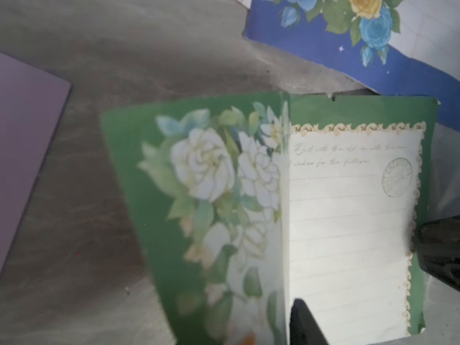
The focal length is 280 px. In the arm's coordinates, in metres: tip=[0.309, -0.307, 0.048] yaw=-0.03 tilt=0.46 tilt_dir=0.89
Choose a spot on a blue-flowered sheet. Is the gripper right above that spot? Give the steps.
Blue-flowered sheet: pixel (448, 16)
Spot straight below the gripper: (253, 314)
Gap right in the image ≈ 0.112 m
Gap up in the image ≈ 0.110 m
Image right, in the arm's axes = (cos(yaw), sin(yaw)) = (cos(-0.03), sin(-0.03)) = (1.000, -0.030)
Image up, in the arm's axes = (-sin(yaw), cos(yaw)) = (0.030, 1.000)
Move = gap right · image right + gap up · image up = 0.112 · (1.000, -0.030) + 0.110 · (0.030, 1.000) = (0.115, 0.107) m
Goal = tip + move = (0.309, -0.307) + (0.115, 0.107) = (0.424, -0.200) m
Distance to move = √(0.115² + 0.107²) = 0.157 m
Lined up (within 0.02 m)? 0.157 ≥ 0.02, so no
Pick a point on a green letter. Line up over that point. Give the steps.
Green letter: pixel (348, 221)
Spot straight below the gripper: (253, 314)
Gap right in the image ≈ 0.059 m
Gap up in the image ≈ 0.015 m
Image right, in the arm's axes = (cos(yaw), sin(yaw)) = (cos(-0.03), sin(-0.03)) = (1.000, -0.030)
Image up, in the arm's axes = (-sin(yaw), cos(yaw)) = (0.030, 1.000)
Move = gap right · image right + gap up · image up = 0.059 · (1.000, -0.030) + 0.015 · (0.030, 1.000) = (0.059, 0.013) m
Goal = tip + move = (0.309, -0.307) + (0.059, 0.013) = (0.368, -0.294) m
Distance to move = √(0.059² + 0.013²) = 0.060 m
Lined up before the move (within 0.02 m)? 0.060 ≥ 0.02, so no
